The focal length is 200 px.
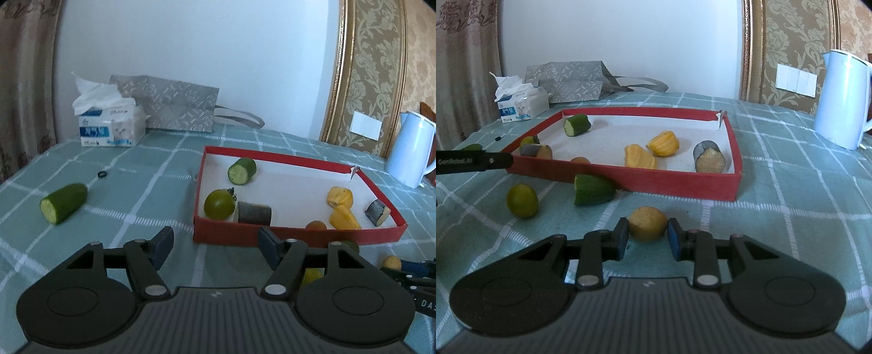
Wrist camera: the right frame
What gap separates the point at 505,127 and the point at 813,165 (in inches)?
27.02

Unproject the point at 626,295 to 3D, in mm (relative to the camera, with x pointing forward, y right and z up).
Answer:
(51, -6, -35)

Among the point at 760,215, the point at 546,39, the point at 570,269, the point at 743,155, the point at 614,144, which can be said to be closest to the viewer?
the point at 570,269

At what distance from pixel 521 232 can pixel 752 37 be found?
758 millimetres

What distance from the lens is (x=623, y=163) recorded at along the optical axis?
0.262 meters

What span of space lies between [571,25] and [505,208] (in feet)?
2.890

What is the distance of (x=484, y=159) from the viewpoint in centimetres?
15.1

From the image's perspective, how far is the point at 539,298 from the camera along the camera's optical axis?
43 millimetres

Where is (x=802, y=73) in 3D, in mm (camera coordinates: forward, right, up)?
(497, 543, 348)

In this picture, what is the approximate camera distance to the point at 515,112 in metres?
0.456

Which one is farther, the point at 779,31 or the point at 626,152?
the point at 779,31

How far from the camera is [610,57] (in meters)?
0.747

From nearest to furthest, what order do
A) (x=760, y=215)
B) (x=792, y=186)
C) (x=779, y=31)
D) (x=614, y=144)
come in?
(x=760, y=215) < (x=792, y=186) < (x=614, y=144) < (x=779, y=31)

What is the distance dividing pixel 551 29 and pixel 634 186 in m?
0.976

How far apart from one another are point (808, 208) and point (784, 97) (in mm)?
584

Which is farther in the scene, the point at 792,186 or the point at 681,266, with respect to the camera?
the point at 792,186

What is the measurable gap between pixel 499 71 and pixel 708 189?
129.6 cm

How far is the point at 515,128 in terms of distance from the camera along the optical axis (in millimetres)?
417

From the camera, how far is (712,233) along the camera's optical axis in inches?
6.52

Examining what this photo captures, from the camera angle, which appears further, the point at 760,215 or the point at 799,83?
the point at 799,83

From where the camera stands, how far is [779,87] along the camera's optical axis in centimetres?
55.5

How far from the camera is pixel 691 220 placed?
0.592 feet

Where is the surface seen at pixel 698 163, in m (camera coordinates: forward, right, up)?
(0.217, 0.055, 0.011)
